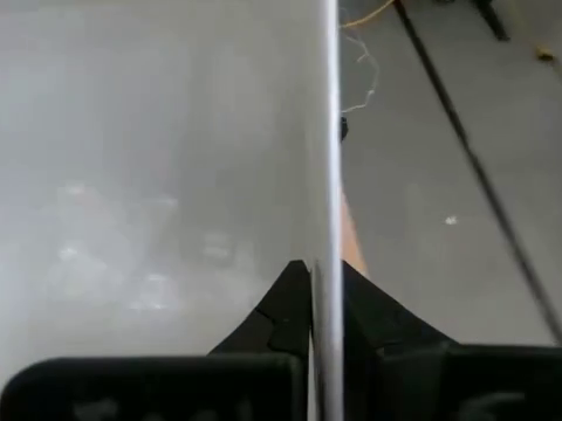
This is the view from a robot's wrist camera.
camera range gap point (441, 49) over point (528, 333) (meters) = 0.91
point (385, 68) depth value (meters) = 2.17
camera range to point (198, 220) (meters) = 0.18
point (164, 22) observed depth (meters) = 0.17
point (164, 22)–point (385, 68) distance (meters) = 2.22
